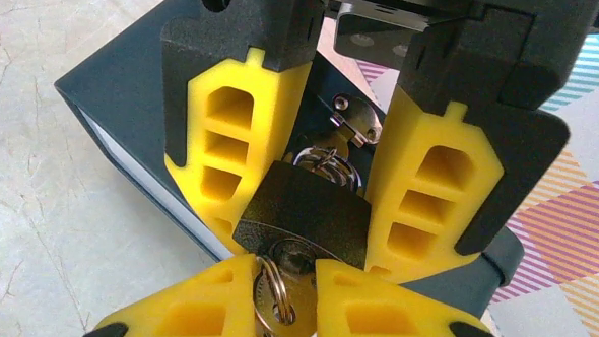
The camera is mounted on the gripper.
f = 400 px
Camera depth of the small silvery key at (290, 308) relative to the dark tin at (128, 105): closer.
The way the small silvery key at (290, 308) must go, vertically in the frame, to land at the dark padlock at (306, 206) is up.
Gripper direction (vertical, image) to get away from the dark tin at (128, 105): down.
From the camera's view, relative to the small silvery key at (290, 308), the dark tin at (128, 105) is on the left.
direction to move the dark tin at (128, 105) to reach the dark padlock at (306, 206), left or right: right
